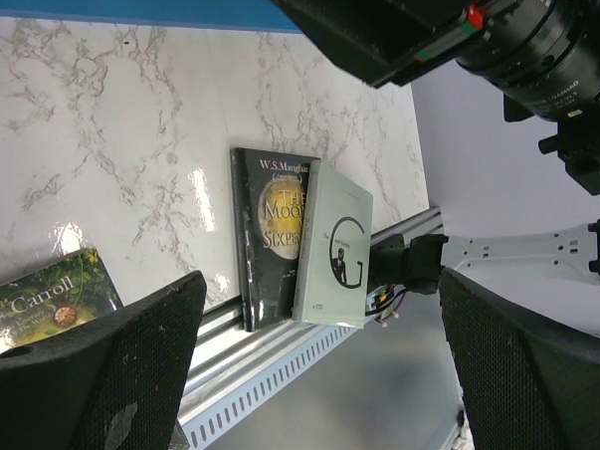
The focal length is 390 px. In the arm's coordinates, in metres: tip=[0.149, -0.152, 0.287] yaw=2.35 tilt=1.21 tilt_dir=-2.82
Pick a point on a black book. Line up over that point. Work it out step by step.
Black book: at (269, 180)
Where the gripper would land: (80, 270)
Offset right in the picture ≈ 0.204 m
Offset up in the picture ≈ 0.109 m
Picture right, in the arm's axes = (cos(yaw), sin(yaw)) = (cos(2.35), sin(2.35)) = (-0.703, 0.711)
Picture up, in the arm's axes = (-sin(yaw), cos(yaw)) = (-0.711, -0.703)
Move = offset right × picture right + offset up × picture up = 0.204 × (-0.703, 0.711) + 0.109 × (-0.711, -0.703) = (-0.221, 0.068) m
New position = tip + move = (0.149, -0.152) + (-0.221, 0.068) = (-0.072, -0.084) m
Length of the move = √((-0.221)² + 0.068²) = 0.231 m
Lined up before the move (within 0.02 m)? 0.231 ≥ 0.02, so no
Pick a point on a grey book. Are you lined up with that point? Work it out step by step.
Grey book: at (330, 296)
Where the gripper would land: (80, 270)
Offset right in the picture ≈ 0.301 m
Offset up in the picture ≈ -0.038 m
Picture right, in the arm's axes = (cos(yaw), sin(yaw)) = (cos(2.35), sin(2.35)) = (-0.703, 0.711)
Picture up, in the arm's axes = (-sin(yaw), cos(yaw)) = (-0.711, -0.703)
Move = offset right × picture right + offset up × picture up = 0.301 × (-0.703, 0.711) + (-0.038) × (-0.711, -0.703) = (-0.185, 0.241) m
New position = tip + move = (0.149, -0.152) + (-0.185, 0.241) = (-0.036, 0.089) m
Length of the move = √((-0.185)² + 0.241²) = 0.304 m
Lined up (within 0.02 m)? 0.304 ≥ 0.02, so no
